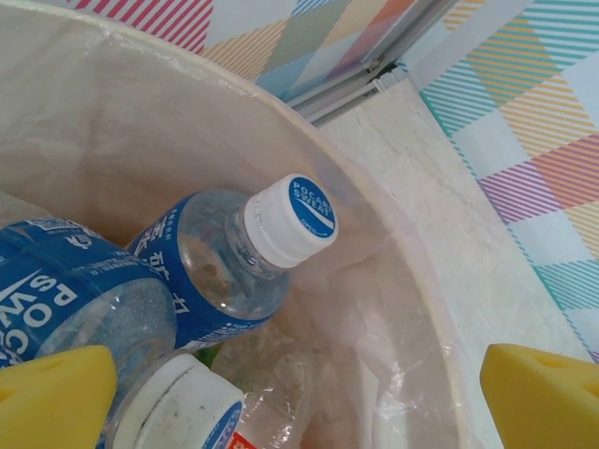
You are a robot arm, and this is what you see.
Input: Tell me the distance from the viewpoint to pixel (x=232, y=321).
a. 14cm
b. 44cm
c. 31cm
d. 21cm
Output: a.
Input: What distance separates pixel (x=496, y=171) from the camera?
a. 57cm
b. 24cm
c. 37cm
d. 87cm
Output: a.
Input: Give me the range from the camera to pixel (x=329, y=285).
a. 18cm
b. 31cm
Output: a.
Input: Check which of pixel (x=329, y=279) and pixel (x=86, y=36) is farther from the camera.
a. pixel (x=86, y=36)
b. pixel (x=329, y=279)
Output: b.
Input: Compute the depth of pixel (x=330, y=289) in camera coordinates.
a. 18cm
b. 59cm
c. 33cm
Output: a.
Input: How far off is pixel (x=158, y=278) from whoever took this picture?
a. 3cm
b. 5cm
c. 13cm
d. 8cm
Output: c.
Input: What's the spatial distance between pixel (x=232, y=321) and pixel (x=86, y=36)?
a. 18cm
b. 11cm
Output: b.
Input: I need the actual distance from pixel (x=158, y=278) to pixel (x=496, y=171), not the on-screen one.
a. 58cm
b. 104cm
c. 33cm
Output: a.
